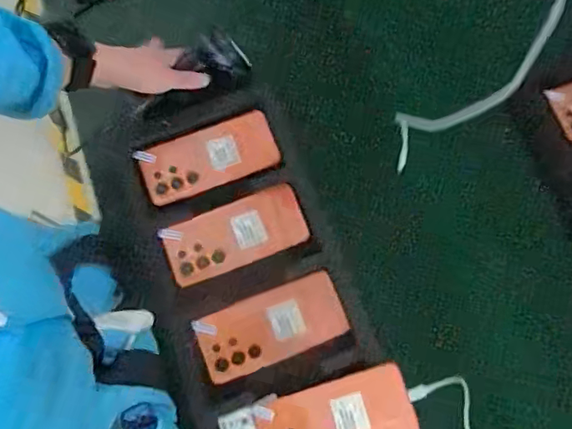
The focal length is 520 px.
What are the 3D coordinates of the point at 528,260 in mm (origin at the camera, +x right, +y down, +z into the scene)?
(291, 55, 622)

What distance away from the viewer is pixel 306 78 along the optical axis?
691 mm

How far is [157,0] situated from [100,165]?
0.311m

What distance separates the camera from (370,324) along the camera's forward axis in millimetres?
592

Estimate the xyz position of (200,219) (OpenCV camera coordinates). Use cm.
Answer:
(-10.4, 0.6, 63.5)

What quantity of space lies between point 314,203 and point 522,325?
278 millimetres

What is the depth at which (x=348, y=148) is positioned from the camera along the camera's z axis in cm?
65.8

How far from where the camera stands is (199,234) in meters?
0.631

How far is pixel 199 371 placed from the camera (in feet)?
1.942

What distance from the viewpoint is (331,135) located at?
2.185 ft

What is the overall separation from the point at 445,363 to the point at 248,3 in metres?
0.558

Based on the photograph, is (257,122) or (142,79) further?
(257,122)

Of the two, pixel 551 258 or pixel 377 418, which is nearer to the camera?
pixel 377 418

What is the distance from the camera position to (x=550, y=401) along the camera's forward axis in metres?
0.560

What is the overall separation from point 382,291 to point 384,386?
105 mm

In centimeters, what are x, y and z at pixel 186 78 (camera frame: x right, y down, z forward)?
(-11.8, -16.1, 61.4)

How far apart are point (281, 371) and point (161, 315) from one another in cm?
15.3

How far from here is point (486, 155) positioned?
0.647 metres

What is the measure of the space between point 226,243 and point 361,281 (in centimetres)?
16.8

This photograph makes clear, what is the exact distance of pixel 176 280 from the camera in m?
0.618
